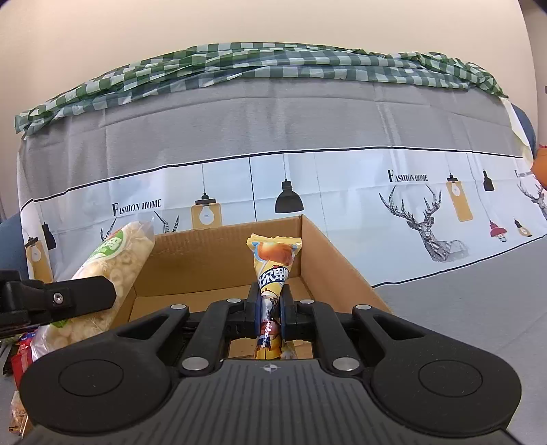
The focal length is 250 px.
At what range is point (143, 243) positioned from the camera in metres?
0.155

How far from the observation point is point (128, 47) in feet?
1.680

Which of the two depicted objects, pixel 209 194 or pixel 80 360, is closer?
pixel 80 360

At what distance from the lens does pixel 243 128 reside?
493 mm

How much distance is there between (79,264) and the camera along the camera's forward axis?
1.474ft

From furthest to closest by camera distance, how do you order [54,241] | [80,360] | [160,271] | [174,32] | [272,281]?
[174,32], [54,241], [160,271], [272,281], [80,360]

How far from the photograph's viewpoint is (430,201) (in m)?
0.519

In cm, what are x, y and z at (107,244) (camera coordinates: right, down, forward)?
(-10.2, 0.9, 13.6)

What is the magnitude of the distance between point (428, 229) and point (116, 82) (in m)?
0.761

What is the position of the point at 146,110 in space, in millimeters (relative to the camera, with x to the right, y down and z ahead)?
(-267, -255, 458)

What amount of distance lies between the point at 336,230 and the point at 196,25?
26.59 inches

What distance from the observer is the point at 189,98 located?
467 millimetres

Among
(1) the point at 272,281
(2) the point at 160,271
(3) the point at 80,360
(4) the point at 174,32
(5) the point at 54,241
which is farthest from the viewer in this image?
(4) the point at 174,32

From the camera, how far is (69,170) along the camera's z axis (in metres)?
0.441

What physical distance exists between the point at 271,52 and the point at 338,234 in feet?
1.414

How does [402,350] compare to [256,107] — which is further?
[256,107]

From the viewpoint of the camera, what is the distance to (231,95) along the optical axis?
47.9cm

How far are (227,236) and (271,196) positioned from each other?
0.641 feet

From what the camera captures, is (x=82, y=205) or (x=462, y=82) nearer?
(x=82, y=205)

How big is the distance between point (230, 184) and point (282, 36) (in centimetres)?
48.0

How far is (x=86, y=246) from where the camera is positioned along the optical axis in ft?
1.508

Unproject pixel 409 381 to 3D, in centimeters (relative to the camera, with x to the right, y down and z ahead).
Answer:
(3.2, 3.5, 4.5)

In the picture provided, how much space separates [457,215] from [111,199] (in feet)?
2.655
